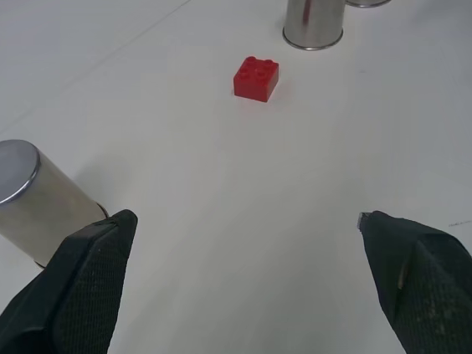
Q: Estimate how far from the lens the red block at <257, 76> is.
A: ~27.6 centimeters
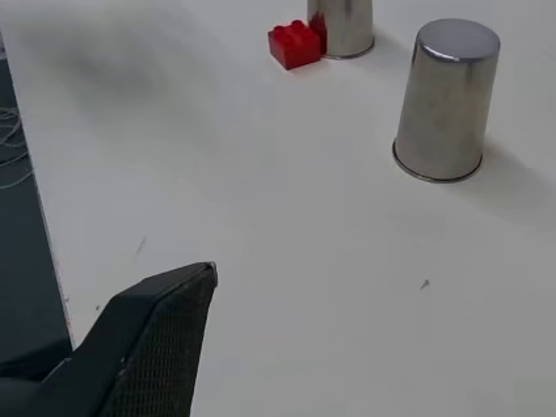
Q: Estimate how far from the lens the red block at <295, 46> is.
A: ~38.6 centimeters
